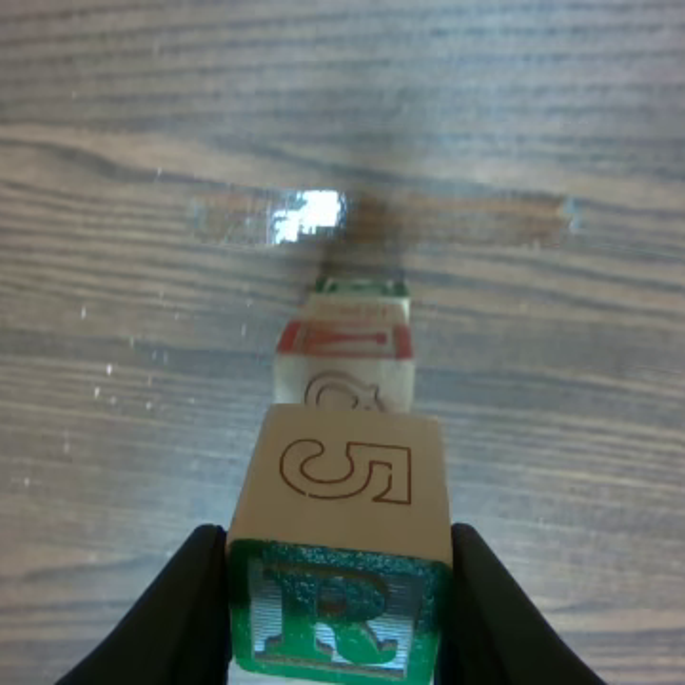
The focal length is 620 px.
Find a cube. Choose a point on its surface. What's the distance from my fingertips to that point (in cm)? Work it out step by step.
Where the fingertips would meet: at (312, 563), depth ≈ 9.5 cm
Cube: at (339, 535), depth ≈ 8.2 cm
Forward = object depth - fingertip depth = 8.2 - 9.5 = -1.3 cm
Right of the fingertips ≈ 0.4 cm
Down from the fingertips ≈ -0.8 cm
Distance = √(forward² + right² + down²) = √((-1.3)² + 0.4² + (-0.8)²) = 1.6 cm
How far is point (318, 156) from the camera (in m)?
0.20
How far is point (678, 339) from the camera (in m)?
0.21
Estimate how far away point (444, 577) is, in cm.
8.0
